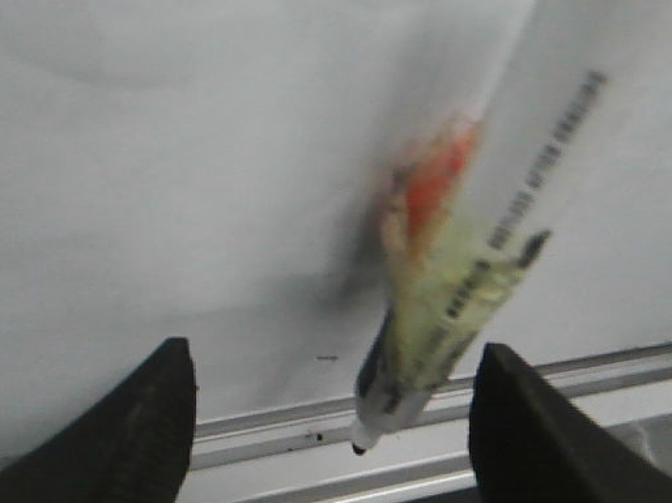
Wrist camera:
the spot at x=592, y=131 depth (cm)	7.6
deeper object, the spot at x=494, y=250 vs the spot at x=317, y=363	spot at x=317, y=363
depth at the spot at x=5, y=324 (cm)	11.8
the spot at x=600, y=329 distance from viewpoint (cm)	18.7
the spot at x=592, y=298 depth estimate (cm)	16.9
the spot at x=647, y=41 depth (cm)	6.7
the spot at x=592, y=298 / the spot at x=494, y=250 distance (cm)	8.8
